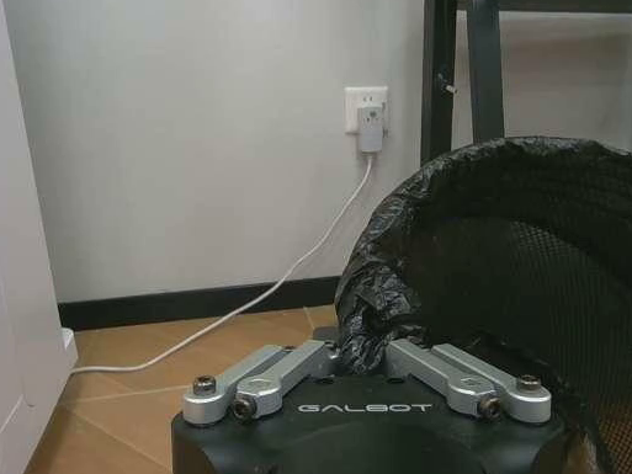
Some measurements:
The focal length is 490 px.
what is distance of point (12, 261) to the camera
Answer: Somewhere near 52.3 centimetres.
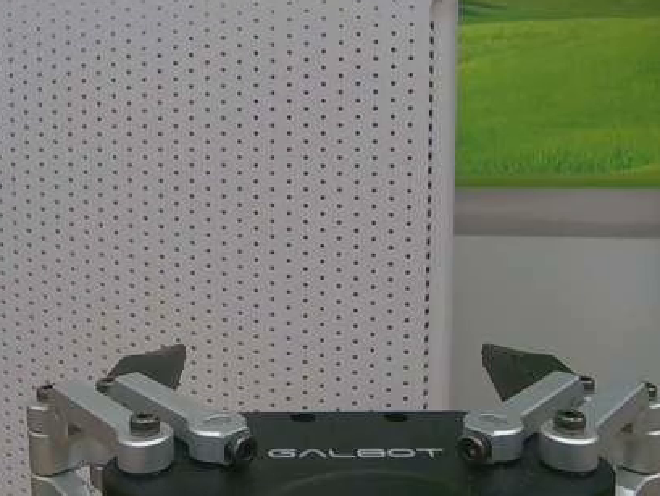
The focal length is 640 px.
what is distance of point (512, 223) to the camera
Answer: Somewhere near 111.8 centimetres.
